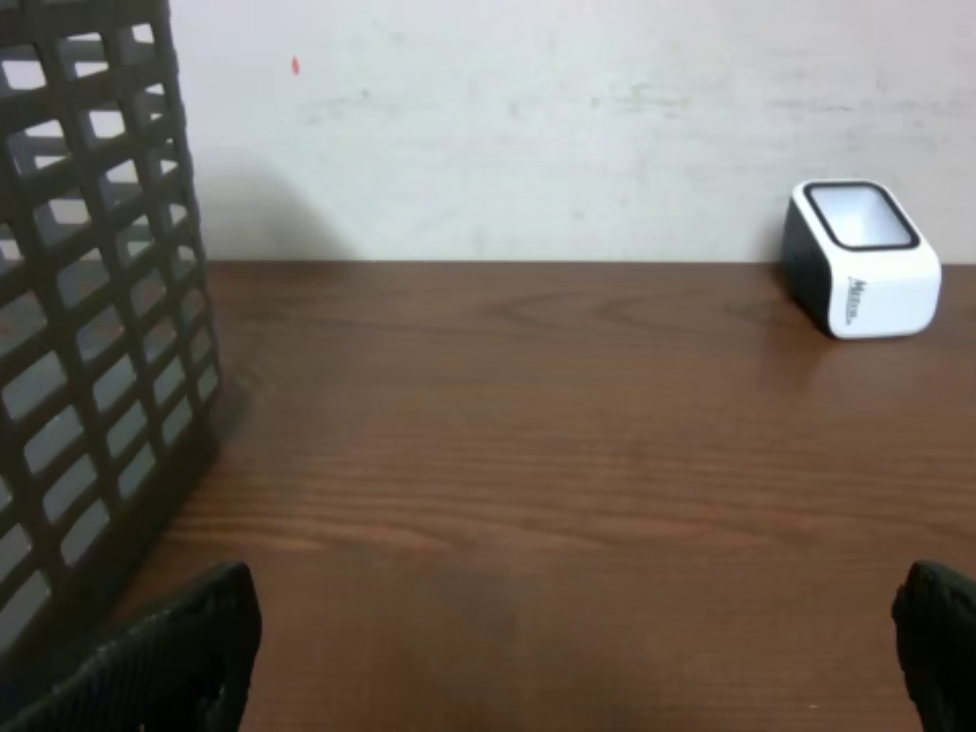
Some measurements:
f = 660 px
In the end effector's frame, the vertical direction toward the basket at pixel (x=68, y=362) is down.
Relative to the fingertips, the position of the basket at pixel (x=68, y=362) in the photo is higher.
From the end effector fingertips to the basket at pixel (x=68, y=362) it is 22.6 cm.
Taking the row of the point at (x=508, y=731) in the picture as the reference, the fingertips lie above it.
